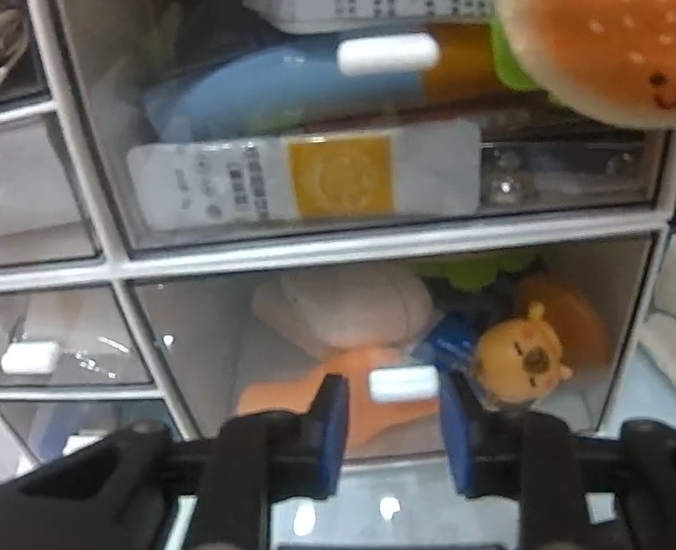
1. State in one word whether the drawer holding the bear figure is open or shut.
Shut
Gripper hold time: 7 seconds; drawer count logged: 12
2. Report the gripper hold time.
7 seconds
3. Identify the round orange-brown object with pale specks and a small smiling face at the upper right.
It is a toy burger with a smiling face.
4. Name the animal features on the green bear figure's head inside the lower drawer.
The bear's head is orange-yellow, not green; it has ears and a dark nose.
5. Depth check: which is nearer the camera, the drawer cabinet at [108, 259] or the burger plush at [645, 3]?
burger plush
